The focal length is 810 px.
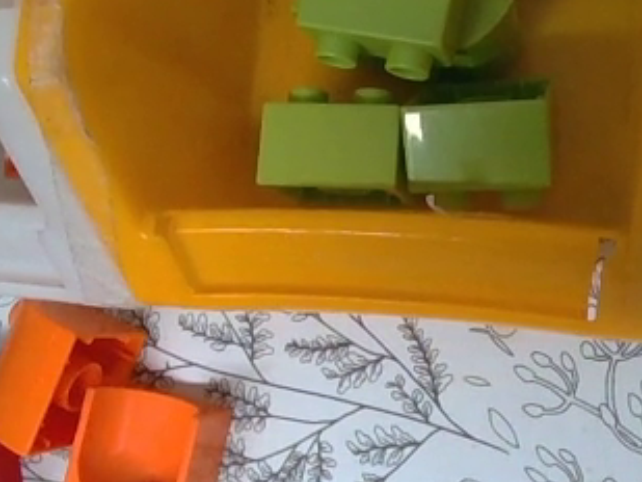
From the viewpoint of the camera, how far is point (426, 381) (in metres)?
0.203

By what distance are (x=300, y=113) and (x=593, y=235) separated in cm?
7.1

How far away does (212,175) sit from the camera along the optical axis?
202mm

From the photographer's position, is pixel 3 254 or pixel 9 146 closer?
pixel 9 146

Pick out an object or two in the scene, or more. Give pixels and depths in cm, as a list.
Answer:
- orange brick (100, 406): 21.4 cm
- orange-yellow bin (391, 262): 16.8 cm

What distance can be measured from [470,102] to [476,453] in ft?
0.285

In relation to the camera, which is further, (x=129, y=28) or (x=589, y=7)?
(x=589, y=7)

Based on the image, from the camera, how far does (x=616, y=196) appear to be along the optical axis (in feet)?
0.620

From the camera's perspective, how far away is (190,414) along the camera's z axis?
0.694ft

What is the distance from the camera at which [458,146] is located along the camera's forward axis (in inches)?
6.72

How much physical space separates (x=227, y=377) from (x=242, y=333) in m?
0.012

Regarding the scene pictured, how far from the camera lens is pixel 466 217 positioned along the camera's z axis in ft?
0.528

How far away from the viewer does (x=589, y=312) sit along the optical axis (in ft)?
0.526

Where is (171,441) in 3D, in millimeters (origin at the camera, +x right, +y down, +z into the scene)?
(-37, 51, 213)

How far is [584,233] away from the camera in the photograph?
0.495 feet

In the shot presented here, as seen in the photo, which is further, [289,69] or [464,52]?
[289,69]

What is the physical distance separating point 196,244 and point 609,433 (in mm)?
106

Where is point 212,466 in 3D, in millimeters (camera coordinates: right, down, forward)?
(-27, 58, 215)
